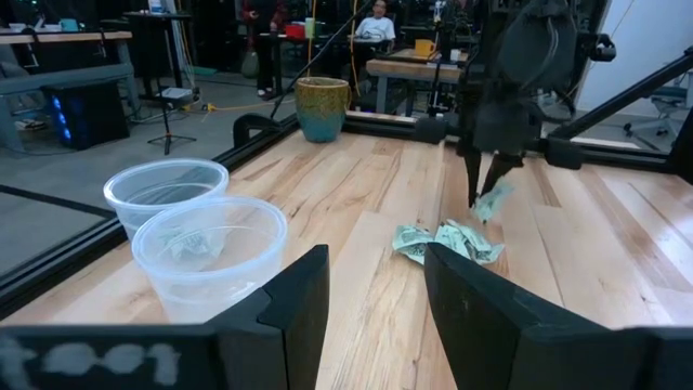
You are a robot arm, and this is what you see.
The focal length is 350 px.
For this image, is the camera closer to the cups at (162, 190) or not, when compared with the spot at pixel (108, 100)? yes
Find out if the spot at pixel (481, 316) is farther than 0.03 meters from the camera yes
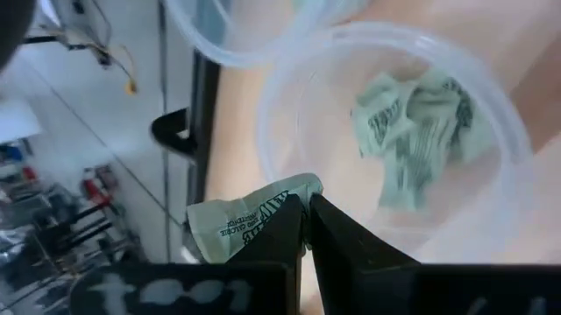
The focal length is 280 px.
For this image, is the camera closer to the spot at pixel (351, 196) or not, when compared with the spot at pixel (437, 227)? no
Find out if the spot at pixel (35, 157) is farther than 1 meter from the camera yes
